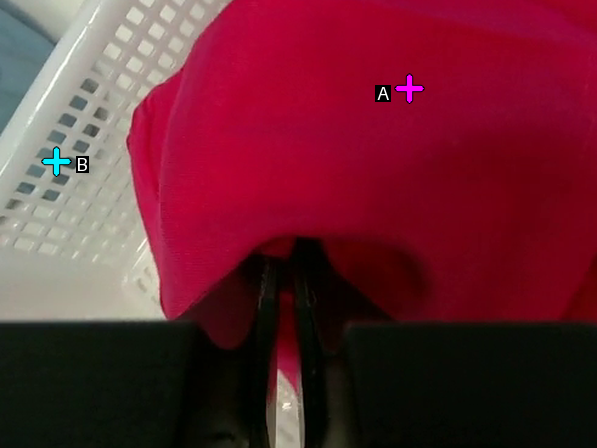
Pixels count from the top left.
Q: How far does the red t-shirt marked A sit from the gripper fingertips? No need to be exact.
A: About 6 cm
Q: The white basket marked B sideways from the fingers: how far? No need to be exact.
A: Left by 12 cm
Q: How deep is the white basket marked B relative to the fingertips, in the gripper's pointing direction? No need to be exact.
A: About 9 cm
